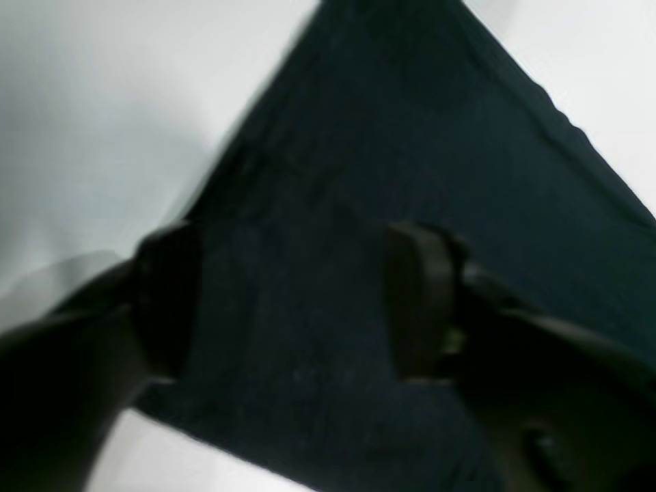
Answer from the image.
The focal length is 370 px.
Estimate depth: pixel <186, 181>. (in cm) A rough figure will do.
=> Approximately 17 centimetres.
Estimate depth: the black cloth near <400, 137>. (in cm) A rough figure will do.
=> Approximately 24 centimetres.
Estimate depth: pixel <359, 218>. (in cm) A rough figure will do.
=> Approximately 21 centimetres.
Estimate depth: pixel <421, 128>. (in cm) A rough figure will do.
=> Approximately 25 centimetres.
